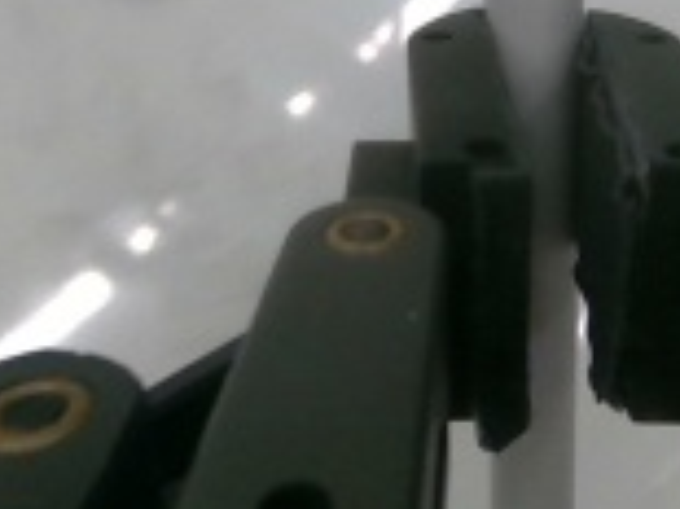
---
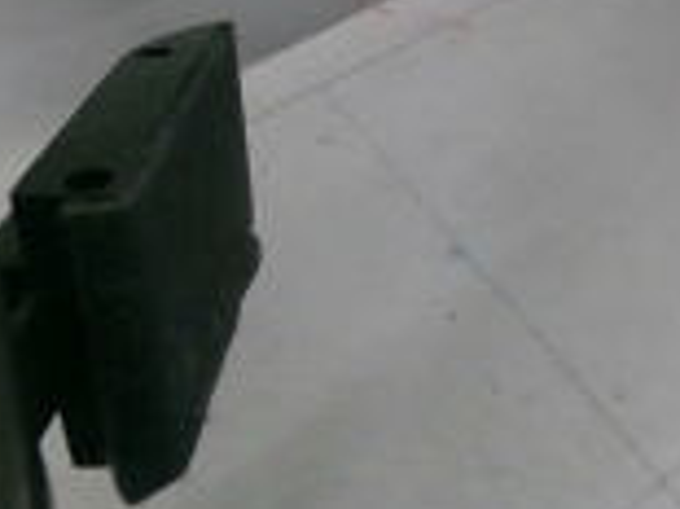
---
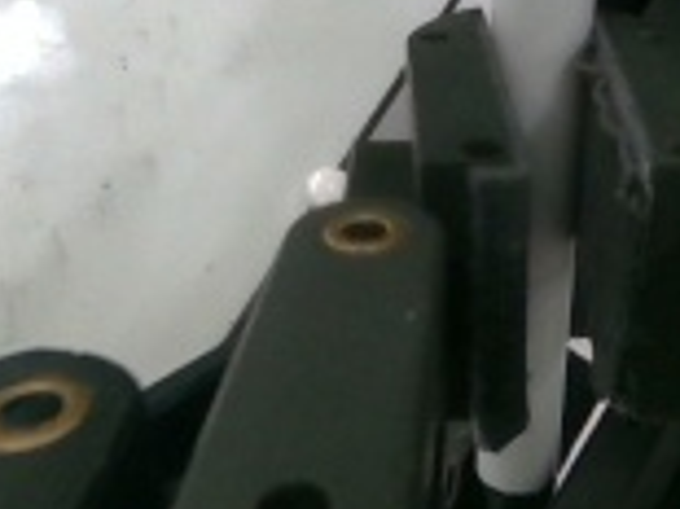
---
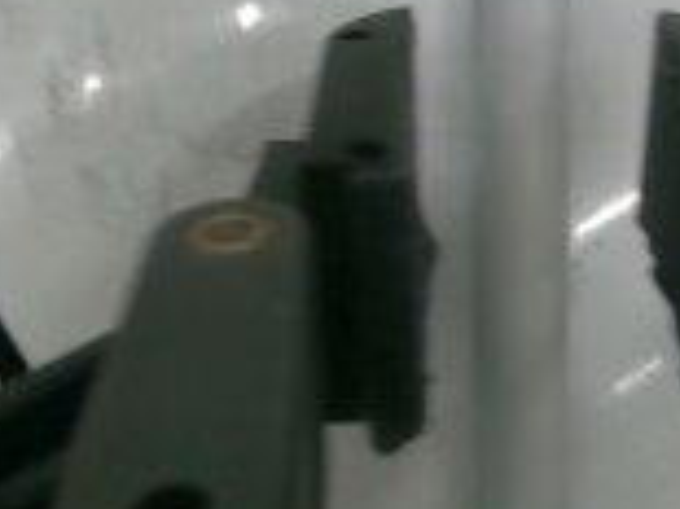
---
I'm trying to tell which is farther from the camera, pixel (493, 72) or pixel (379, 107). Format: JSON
{"answer": "pixel (493, 72)"}

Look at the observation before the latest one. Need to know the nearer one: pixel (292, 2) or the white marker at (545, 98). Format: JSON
{"answer": "white marker at (545, 98)"}

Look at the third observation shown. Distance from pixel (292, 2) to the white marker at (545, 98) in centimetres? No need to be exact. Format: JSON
{"answer_cm": 16}

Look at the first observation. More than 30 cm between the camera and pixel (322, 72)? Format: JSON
{"answer": false}

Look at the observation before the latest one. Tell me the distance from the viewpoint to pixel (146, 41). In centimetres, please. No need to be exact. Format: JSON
{"answer_cm": 23}

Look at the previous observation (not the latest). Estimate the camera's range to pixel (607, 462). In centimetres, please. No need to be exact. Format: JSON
{"answer_cm": 12}

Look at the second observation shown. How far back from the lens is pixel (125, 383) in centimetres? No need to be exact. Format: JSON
{"answer_cm": 9}

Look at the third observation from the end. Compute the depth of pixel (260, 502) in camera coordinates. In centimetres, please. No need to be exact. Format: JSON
{"answer_cm": 14}

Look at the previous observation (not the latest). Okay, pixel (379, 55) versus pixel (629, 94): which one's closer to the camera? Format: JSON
{"answer": "pixel (629, 94)"}

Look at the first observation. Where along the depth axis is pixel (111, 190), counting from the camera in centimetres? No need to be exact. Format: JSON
{"answer_cm": 18}

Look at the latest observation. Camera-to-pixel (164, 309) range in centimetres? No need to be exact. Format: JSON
{"answer_cm": 7}

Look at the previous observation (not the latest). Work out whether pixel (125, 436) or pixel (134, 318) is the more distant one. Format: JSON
{"answer": "pixel (134, 318)"}

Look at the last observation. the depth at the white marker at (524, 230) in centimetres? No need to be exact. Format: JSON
{"answer_cm": 11}

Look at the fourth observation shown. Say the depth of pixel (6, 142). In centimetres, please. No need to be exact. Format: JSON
{"answer_cm": 10}

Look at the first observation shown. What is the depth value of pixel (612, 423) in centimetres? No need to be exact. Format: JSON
{"answer_cm": 18}

